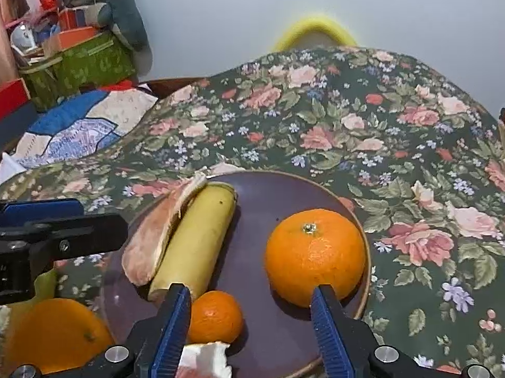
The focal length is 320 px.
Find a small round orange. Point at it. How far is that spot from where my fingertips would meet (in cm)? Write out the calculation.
Where the fingertips would meet: at (250, 304), depth ≈ 12.9 cm
Small round orange: at (316, 247), depth ≈ 17.8 cm
Forward = object depth − fingertip depth = 17.8 − 12.9 = 4.9 cm
Right of the fingertips ≈ 3.8 cm
Down from the fingertips ≈ -1.9 cm
Straight-line distance = √(forward² + right² + down²) = √(4.9² + 3.8² + (-1.9)²) = 6.5 cm
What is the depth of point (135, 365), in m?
0.073
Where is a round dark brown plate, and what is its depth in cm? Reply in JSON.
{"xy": [276, 350], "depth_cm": 17.6}
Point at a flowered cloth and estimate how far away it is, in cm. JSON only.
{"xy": [472, 273], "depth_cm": 19.7}
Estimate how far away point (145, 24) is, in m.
1.402
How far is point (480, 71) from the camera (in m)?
1.007
